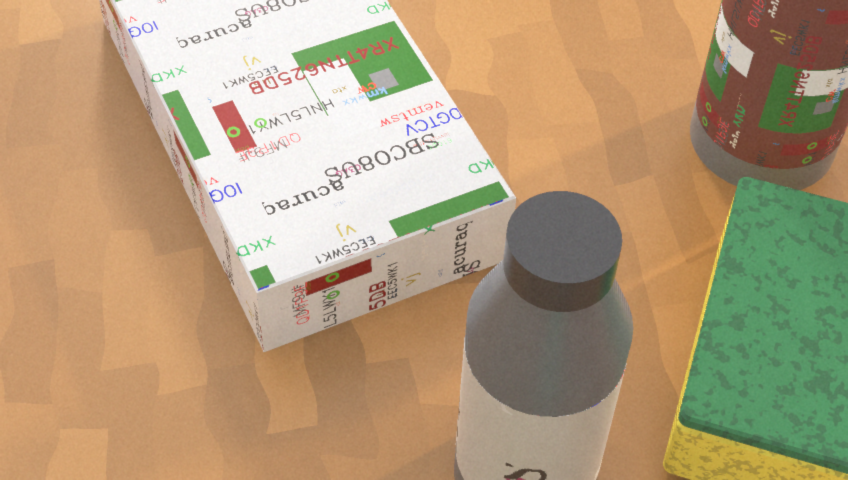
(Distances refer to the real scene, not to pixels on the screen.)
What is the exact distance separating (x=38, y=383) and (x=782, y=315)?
0.251 m

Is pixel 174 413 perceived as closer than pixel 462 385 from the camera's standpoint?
No

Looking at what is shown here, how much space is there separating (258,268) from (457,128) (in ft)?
0.301

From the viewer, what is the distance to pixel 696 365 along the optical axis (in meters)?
0.459

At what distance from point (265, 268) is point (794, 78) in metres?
0.194

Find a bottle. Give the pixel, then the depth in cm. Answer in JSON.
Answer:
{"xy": [545, 346], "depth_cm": 38.3}

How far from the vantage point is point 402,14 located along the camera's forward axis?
23.79 inches

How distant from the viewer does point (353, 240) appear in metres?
0.485

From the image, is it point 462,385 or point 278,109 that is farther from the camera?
point 278,109

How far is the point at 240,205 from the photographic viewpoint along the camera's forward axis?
49.3cm

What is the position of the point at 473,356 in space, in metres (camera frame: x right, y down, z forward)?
(0.014, 0.032, 0.403)

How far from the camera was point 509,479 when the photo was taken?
0.434m

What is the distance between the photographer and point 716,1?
613mm

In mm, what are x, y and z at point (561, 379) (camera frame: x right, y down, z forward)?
(37, 38, 389)

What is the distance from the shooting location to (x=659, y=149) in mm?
563

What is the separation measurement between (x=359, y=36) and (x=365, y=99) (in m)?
0.032

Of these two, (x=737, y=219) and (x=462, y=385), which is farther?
(x=737, y=219)

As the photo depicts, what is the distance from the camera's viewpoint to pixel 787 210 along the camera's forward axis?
498 mm
